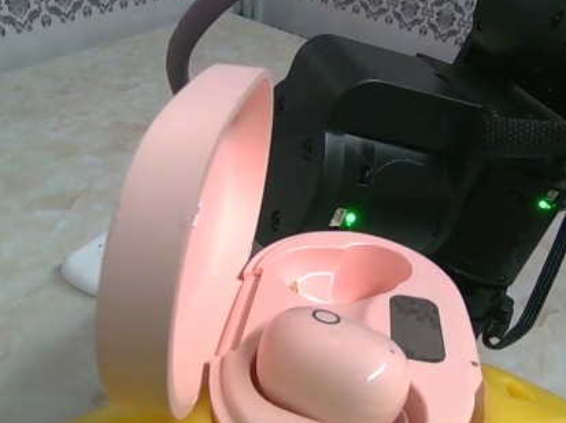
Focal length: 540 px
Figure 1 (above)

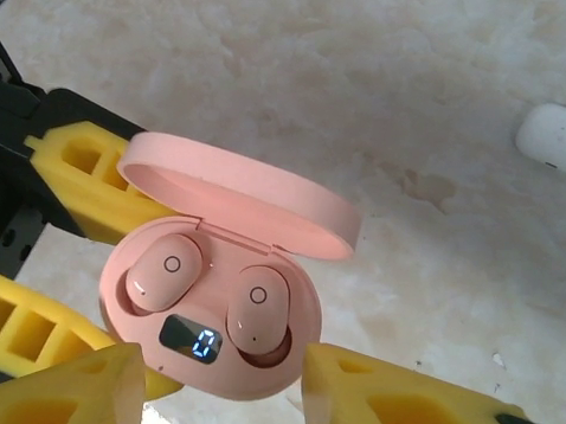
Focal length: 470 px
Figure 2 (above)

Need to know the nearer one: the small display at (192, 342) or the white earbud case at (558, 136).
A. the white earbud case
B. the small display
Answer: B
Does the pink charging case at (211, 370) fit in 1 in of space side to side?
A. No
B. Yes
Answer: A
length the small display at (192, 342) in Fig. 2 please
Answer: 0.6 in.
